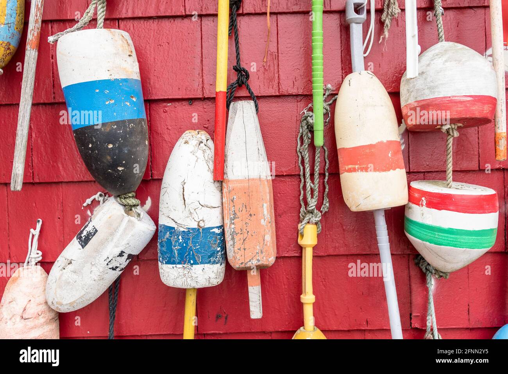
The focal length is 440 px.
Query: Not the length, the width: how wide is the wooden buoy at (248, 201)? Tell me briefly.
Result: 0.094 m
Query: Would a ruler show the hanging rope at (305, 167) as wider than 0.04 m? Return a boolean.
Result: true
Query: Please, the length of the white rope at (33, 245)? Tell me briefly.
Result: 0.095 m or so.
